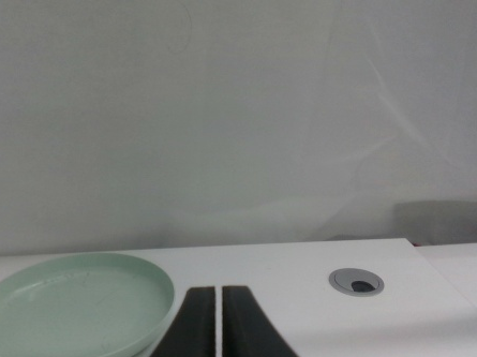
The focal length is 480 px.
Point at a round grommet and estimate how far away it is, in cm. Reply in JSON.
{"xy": [354, 282], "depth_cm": 51.8}
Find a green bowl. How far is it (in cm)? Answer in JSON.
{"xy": [77, 311], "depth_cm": 47.3}
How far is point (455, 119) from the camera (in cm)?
63.2
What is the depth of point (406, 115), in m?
0.618
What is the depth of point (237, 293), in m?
0.109
